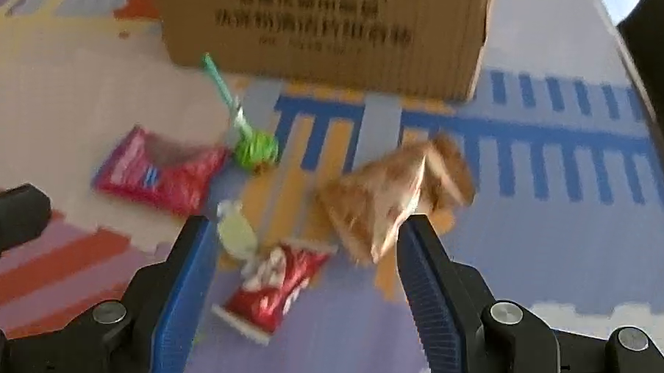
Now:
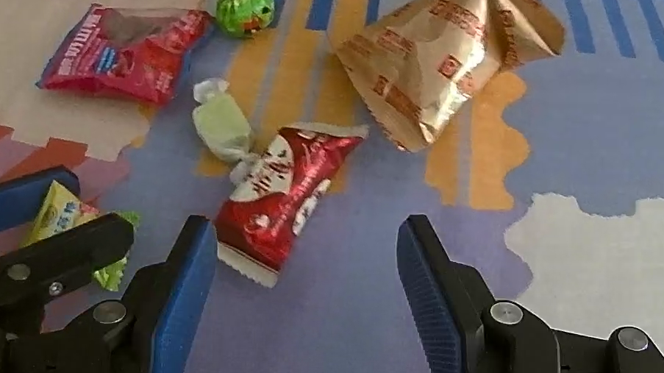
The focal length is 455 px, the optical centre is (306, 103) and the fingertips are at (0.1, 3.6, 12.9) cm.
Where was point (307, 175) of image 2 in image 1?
[294, 275]
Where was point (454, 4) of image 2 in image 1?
[402, 169]
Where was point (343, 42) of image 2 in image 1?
[326, 183]
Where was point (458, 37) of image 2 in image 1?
[401, 191]
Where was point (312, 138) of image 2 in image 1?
[299, 252]
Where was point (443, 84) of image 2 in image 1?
[389, 223]
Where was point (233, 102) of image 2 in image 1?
[245, 220]
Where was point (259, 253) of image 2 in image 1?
[259, 322]
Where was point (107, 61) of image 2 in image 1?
[151, 178]
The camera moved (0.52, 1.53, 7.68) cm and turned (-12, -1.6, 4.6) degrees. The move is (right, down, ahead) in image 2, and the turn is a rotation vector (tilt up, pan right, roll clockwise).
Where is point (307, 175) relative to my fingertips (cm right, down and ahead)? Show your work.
Match in image 1: (294, 275)
Lens distortion: small
Corrected for the turn = (294, 275) rotated by (12, 1.6, -4.6) degrees = (316, 173)
Disparity in x = 316 - 307 = 9 px, too small to triangulate
Estimated depth ≈ 14.2 cm
Right of the camera = (x - centre x) · depth / focal length = (307 - 306) · 14.2 / 455 = 0.0 cm
Down from the camera = (y - centre y) · depth / focal length = (175 - 103) · 14.2 / 455 = 2.2 cm
From the fingertips = (right, down, depth) - fingertips = (0.0, 2.2, 14.2) - (0.1, 3.6, 12.9) = (-0.1, -1.4, 1.3) cm
Between the fingers? no
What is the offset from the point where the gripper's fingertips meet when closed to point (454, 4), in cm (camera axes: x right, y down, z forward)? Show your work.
Match in image 1: (402, 169)
Lens distortion: too large to triangulate
Estimated depth ≈ 14.4 cm
Right of the camera ≈ 5.0 cm
Down from the camera ≈ -3.3 cm
From the fingertips = (right, down, depth) - fingertips = (5.0, -3.3, 14.4) - (0.1, 3.6, 12.9) = (4.9, -6.9, 1.5) cm
Between the fingers? no
